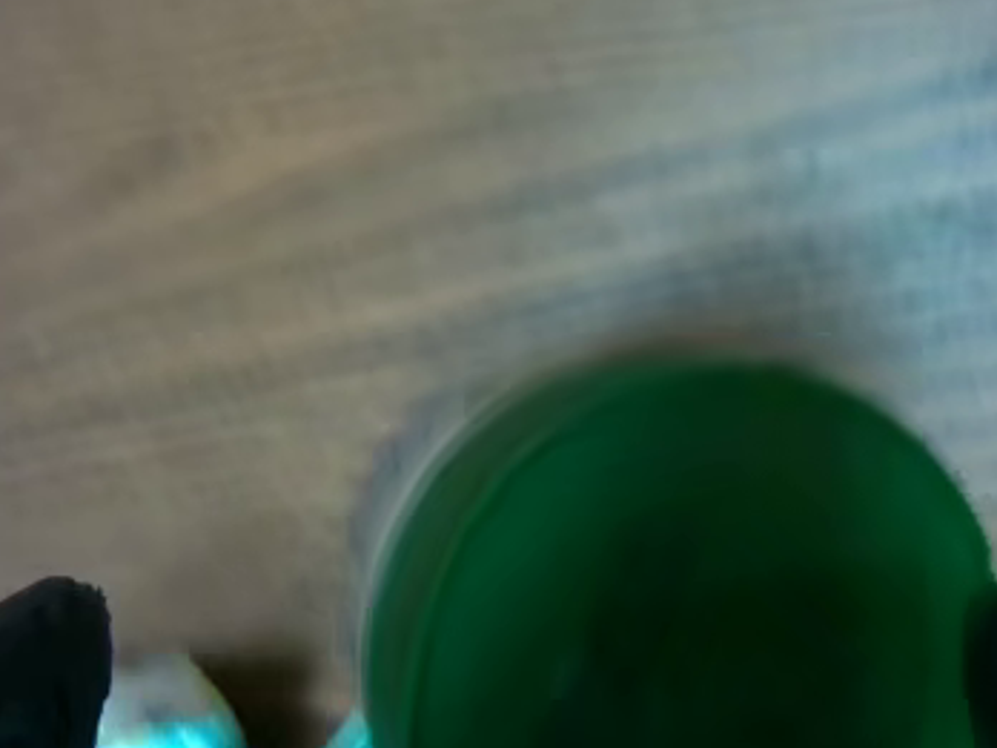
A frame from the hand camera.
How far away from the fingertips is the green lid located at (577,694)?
0.7 cm.
